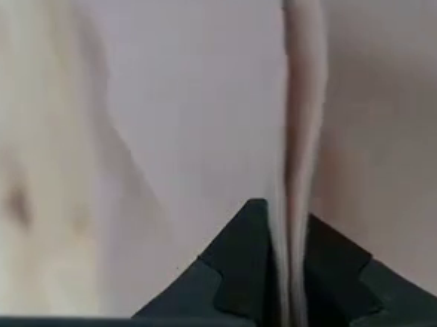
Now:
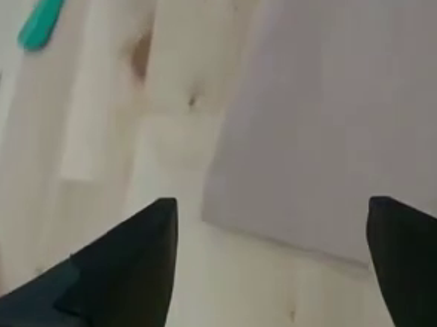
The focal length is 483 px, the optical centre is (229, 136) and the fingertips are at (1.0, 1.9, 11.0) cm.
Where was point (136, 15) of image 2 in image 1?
[1, 173]
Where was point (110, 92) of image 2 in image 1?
[4, 250]
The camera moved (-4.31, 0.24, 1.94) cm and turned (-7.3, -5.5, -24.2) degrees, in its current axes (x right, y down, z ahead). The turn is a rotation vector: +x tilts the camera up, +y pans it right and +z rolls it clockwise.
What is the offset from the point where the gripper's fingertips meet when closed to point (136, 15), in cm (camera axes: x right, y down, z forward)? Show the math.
Match in image 1: (1, 173)
Lens distortion: small
Without the rotation = (1, 173) rotated by (7.3, 5.5, 24.2) degrees = (69, 28)
Shift in x = 69 - 136 = -67 px
Pixels from centre = 69 - 229 = -160 px
Depth = (focal length × move right - pixels from centre × move ahead) / shift = (483 × (-4.31) - (-160) × 1.94) / (-67) = (-2081.73 - (-310.4)) / (-67) = -1771.33 / (-67) = 26.4 cm
Right of the camera = (x - centre x) × depth / focal length = (136 - 229) × 26.4 / 483 = -5.1 cm
Down from the camera = (y - centre y) × depth / focal length = (15 - 136) × 26.4 / 483 = -6.6 cm
From the fingertips = (right, down, depth) - fingertips = (-5.1, -6.6, 26.4) - (1.0, 1.9, 11.0) = (-6.1, -8.5, 15.4) cm
Would closing now pinch that exact spot? no
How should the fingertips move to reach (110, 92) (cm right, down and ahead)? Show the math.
Match in image 1: (4, 250)
Lens distortion: small
Without the rotation = (4, 250) rotated by (7.3, 5.5, 24.2) degrees = (46, 98)
Shift in x = 46 - 110 = -64 px
Pixels from centre = 46 - 229 = -183 px
Depth = (focal length × move right - pixels from centre × move ahead) / shift = (483 × (-4.31) - (-183) × 1.94) / (-64) = (-2081.73 - (-355.02)) / (-64) = -1726.71 / (-64) = 27.0 cm
Right of the camera = (x - centre x) × depth / focal length = (110 - 229) × 27.0 / 483 = -6.7 cm
Down from the camera = (y - centre y) × depth / focal length = (92 - 136) × 27.0 / 483 = -2.5 cm
From the fingertips = (right, down, depth) - fingertips = (-6.7, -2.5, 27.0) - (1.0, 1.9, 11.0) = (-7.7, -4.4, 16.0) cm
Would closing now pinch that exact spot? no
